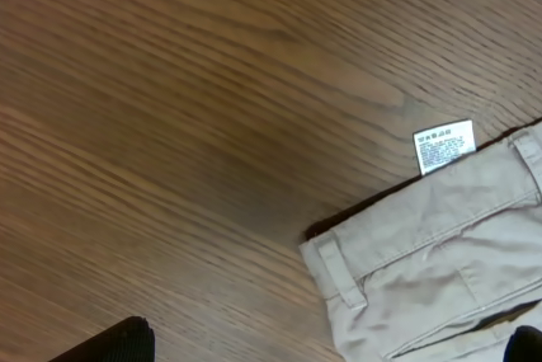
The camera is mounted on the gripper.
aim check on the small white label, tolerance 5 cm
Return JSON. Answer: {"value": false}
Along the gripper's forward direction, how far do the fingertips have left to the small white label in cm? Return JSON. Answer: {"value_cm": 17.5}
